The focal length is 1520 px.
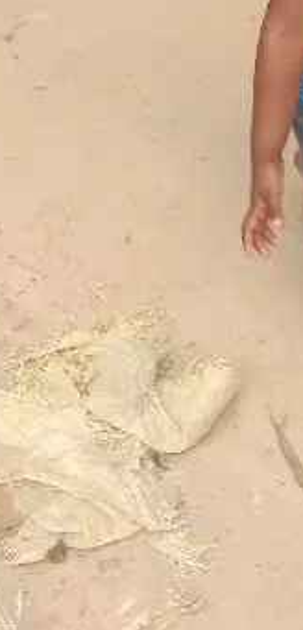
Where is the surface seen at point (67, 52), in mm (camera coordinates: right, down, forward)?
(-185, -572, 3294)

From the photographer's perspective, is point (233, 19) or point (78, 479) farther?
point (233, 19)

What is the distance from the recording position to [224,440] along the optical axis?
252 cm

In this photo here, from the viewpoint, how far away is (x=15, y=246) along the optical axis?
2.85 m

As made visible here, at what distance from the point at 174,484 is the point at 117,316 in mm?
386

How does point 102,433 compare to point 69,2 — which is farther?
point 69,2

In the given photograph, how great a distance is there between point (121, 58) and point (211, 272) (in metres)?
0.70

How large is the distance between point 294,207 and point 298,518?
0.74 m

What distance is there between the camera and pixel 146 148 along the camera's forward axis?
3.06 metres

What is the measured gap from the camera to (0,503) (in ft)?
8.03

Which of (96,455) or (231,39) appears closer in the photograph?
(96,455)

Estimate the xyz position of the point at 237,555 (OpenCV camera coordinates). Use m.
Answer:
(0.13, 0.36, 2.35)

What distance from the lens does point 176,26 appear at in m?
3.35

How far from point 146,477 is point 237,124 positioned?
3.08 feet

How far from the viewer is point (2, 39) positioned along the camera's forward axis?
333cm

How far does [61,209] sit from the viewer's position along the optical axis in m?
2.92

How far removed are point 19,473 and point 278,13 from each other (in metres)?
0.86

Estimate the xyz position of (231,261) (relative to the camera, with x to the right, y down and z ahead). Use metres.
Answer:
(0.15, -0.10, 2.83)

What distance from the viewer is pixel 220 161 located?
3.02 metres

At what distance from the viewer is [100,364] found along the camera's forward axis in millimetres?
2605

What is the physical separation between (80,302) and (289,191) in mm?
503
